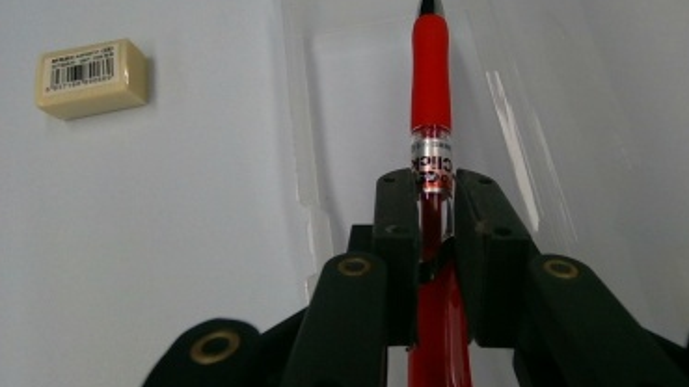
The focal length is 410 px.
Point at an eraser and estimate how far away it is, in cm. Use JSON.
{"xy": [90, 75], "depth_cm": 14.4}
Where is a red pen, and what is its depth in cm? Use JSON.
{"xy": [440, 376], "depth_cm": 7.9}
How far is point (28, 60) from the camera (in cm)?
16.3
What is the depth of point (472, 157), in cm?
14.1
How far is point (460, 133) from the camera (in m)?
0.14
